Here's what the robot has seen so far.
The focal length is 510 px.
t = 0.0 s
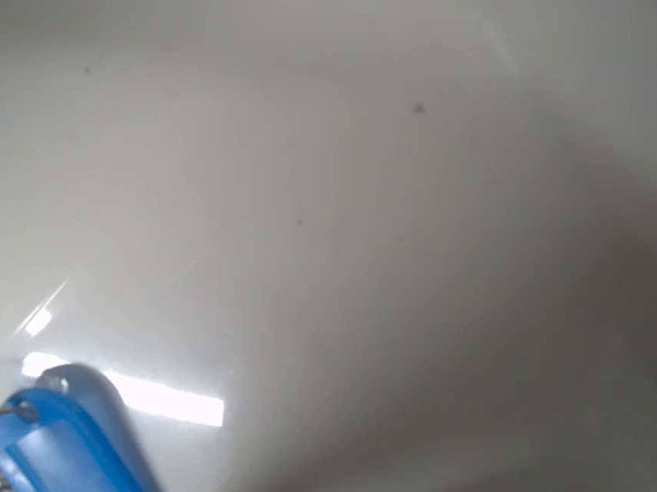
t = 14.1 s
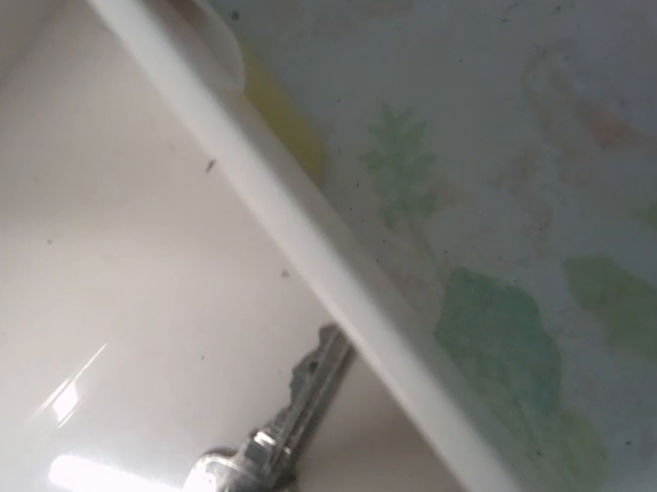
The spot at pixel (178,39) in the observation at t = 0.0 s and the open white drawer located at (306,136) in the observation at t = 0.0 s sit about 2.3 cm from each other.
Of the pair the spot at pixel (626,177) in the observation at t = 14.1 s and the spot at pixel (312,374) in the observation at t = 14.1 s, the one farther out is the spot at pixel (626,177) in the observation at t = 14.1 s.
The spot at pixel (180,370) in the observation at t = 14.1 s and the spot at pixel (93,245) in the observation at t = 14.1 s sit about 2.9 cm from each other.
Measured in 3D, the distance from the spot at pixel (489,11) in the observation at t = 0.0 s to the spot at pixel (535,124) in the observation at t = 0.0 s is 1.5 cm.
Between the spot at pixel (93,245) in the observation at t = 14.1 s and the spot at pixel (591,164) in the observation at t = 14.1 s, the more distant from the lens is the spot at pixel (591,164) in the observation at t = 14.1 s.
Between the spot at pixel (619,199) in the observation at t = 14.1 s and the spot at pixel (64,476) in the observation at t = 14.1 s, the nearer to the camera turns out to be the spot at pixel (64,476) in the observation at t = 14.1 s.
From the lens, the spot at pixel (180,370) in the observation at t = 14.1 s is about 9.8 cm away.
